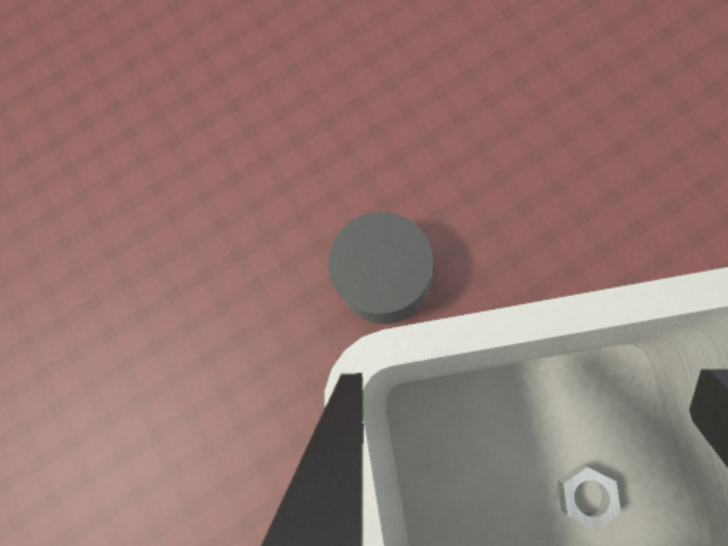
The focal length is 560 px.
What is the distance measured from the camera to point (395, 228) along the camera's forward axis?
0.618ft

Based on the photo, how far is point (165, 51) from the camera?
0.243 meters

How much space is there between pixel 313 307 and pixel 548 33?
5.70 inches

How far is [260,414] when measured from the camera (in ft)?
0.664

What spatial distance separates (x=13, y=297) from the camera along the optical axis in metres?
0.223

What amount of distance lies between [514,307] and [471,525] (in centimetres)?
9.9

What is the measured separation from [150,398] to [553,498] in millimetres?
146

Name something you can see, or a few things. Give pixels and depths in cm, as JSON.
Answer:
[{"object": "cylinder", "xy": [381, 268], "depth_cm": 18.6}, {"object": "nut", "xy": [605, 506], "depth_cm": 17.6}, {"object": "bin", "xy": [546, 420], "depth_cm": 18.9}]

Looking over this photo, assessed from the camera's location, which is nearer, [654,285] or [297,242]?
[654,285]

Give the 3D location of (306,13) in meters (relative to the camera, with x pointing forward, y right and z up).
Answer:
(0.240, -0.025, 0.111)

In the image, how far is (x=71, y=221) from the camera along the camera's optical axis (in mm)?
228

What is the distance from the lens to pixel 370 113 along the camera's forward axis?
0.742 ft

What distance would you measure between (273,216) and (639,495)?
0.160 metres

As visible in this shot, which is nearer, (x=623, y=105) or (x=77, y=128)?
(x=623, y=105)

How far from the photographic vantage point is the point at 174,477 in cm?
20.0

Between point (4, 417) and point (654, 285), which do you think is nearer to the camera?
point (654, 285)

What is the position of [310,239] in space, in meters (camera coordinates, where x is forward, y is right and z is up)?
(0.216, -0.021, 0.013)

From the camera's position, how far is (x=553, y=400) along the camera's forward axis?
0.625 ft
